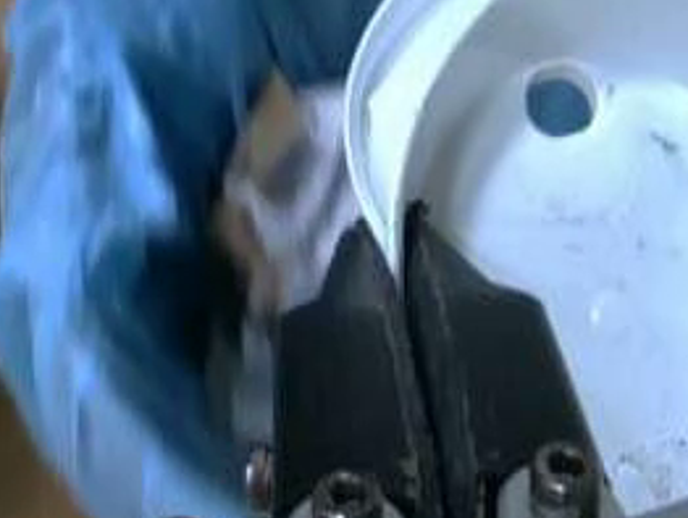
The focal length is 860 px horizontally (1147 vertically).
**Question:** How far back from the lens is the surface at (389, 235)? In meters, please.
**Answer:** 0.144 meters

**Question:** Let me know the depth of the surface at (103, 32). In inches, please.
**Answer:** 10.2 inches

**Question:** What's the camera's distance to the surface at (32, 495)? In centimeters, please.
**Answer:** 48.8 centimeters

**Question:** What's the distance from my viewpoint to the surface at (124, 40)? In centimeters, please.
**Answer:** 26.1 centimeters

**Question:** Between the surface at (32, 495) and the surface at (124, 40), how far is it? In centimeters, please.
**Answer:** 29.7 centimeters

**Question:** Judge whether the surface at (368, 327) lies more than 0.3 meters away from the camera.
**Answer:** no

